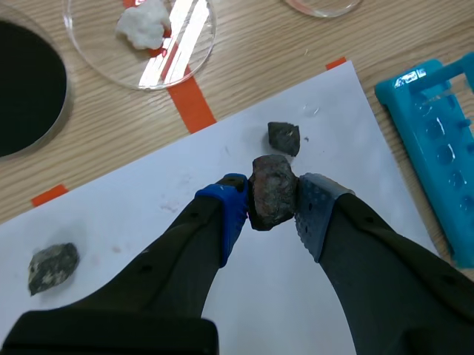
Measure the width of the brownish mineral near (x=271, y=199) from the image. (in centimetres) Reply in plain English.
The brownish mineral near (x=271, y=199) has a width of 2.3 centimetres.

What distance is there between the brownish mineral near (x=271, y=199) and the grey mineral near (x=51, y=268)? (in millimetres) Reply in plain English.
The distance of the brownish mineral near (x=271, y=199) from the grey mineral near (x=51, y=268) is about 118 millimetres.

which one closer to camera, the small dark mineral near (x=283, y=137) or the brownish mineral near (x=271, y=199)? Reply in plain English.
Between the small dark mineral near (x=283, y=137) and the brownish mineral near (x=271, y=199), the one closer to the camera is the brownish mineral.

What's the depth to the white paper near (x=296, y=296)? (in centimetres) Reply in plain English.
The depth of the white paper near (x=296, y=296) is 20.1 centimetres.

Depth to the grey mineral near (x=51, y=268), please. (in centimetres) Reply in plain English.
The grey mineral near (x=51, y=268) has a depth from the camera of 14.8 centimetres.

